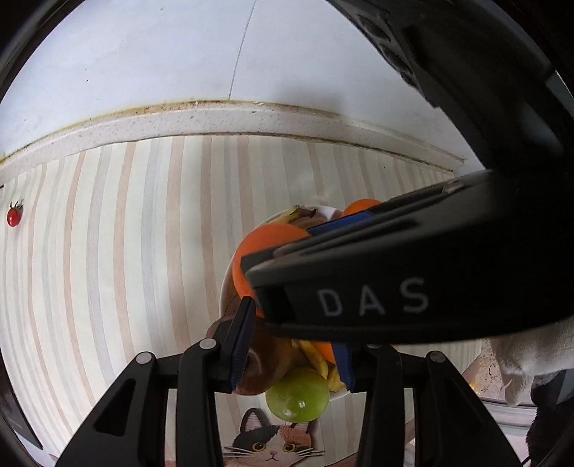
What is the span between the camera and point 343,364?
0.247ft

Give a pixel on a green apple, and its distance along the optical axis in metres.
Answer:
(298, 395), 0.134 metres

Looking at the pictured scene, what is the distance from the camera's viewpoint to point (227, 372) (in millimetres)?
66

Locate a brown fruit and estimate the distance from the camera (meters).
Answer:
(266, 363), 0.125 meters

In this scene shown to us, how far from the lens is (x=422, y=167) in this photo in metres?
0.376

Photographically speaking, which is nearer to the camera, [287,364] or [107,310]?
[287,364]

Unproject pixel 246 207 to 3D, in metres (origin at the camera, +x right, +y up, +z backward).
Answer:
(-0.046, 0.040, -0.236)

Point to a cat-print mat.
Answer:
[273,442]

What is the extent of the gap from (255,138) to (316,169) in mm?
90

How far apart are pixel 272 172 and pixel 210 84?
130mm

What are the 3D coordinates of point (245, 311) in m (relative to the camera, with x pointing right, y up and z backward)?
(-0.020, -0.032, -0.100)

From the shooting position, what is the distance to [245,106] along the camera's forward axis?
0.701 ft

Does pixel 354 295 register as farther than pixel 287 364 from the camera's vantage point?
No

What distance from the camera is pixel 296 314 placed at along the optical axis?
4.5cm

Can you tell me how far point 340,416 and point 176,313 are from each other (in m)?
0.241

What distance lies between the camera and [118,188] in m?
0.189

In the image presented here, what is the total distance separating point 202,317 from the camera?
0.647ft

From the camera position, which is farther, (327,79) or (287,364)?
(327,79)

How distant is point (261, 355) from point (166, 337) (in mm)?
120

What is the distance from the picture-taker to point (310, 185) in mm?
270
